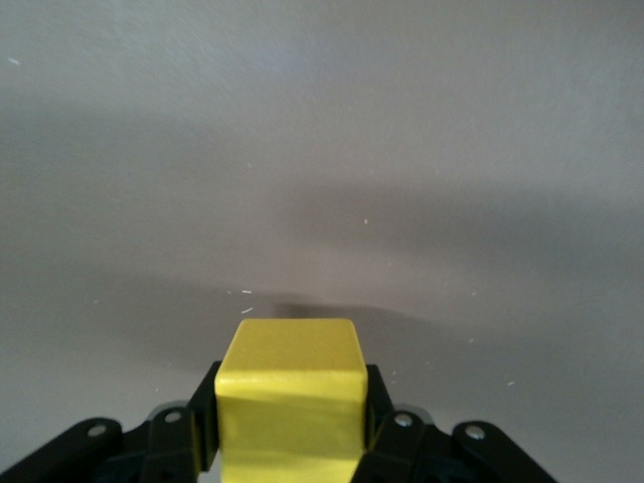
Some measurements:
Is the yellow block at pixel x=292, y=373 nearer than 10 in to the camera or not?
yes

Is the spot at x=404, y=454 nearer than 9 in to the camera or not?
yes

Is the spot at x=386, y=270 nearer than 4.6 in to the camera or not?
no

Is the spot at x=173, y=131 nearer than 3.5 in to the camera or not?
no

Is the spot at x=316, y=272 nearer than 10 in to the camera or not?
yes

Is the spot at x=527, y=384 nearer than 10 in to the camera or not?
yes

